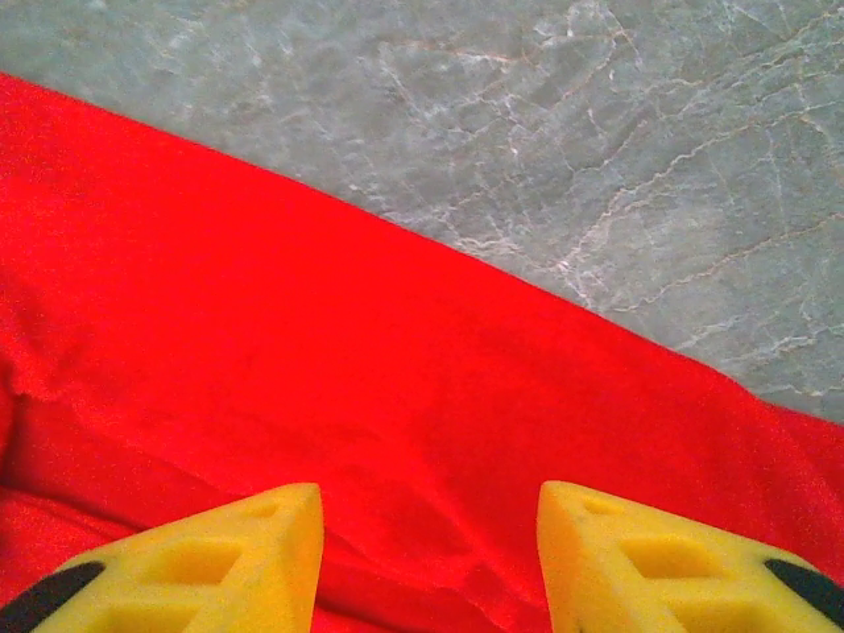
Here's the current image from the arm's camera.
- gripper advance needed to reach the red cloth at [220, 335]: 0.090 metres
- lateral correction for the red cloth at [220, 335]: left
